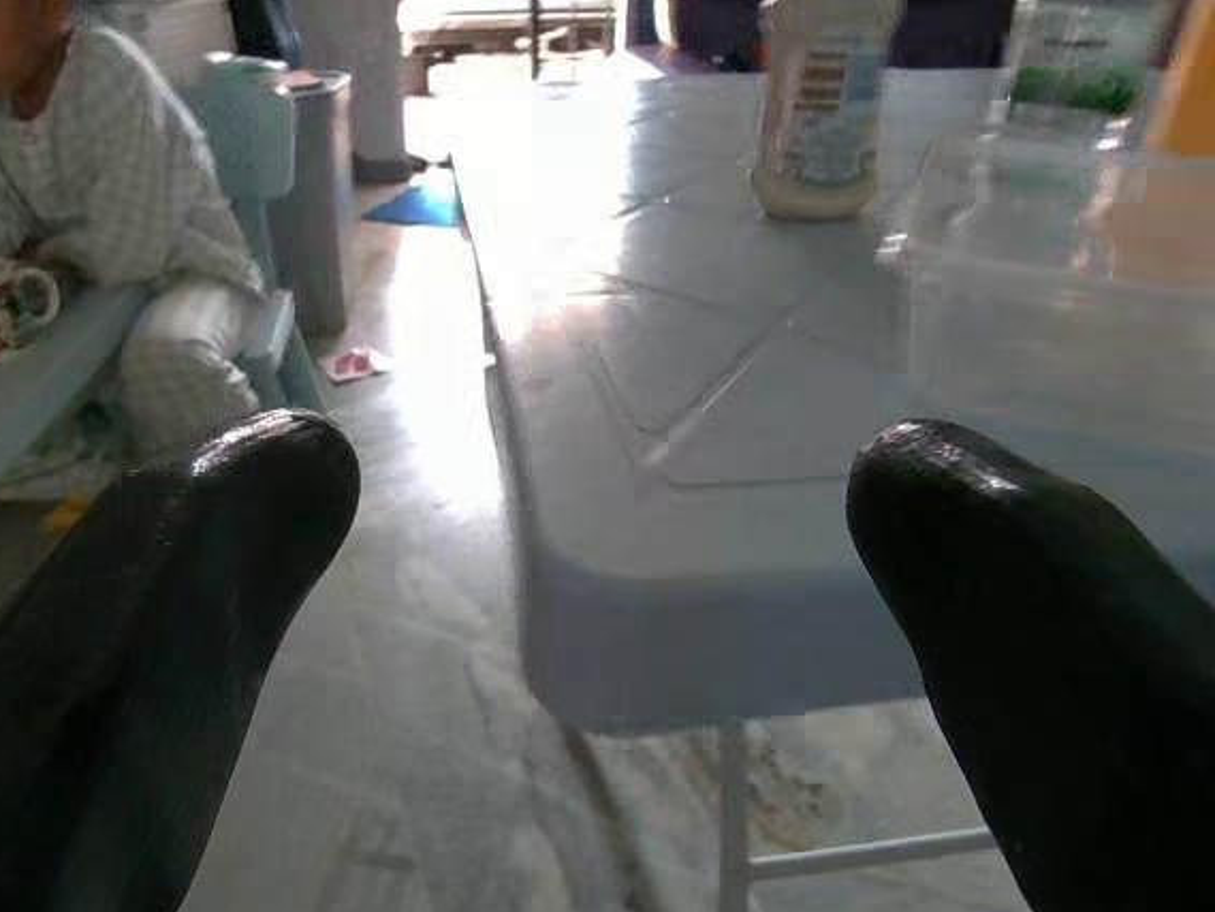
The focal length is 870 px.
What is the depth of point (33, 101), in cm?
100.4
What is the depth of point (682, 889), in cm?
86.7
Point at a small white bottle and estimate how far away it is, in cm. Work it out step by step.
Pixel: (833, 7)
Edge pixels: (766, 52), (886, 60)
Size in pixels = sqrt((886 - 766)^2 + (60 - 52)^2) = 120 px
True size ≈ 5.3 cm
Distance from the camera = focal length * true size / size in pixels = 870 * 5.3 / 120 = 38.4 cm
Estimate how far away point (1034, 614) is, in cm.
7.0
